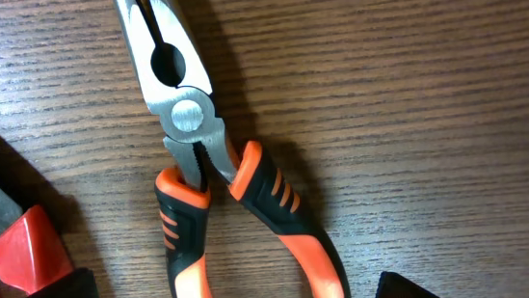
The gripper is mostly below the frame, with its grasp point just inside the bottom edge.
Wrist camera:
Q: Test item: indicate whether the pliers near (172, 75) is located left or right of the gripper.
[A] left
[B] right
A: A
Q: how far do the fingers have to go forward to get to the pliers near (172, 75)
[A] 0.034 m
[B] 0.019 m
A: B
Q: For the hand to aim right at the pliers near (172, 75), up or down according to its camera?
[A] down
[B] up
A: B
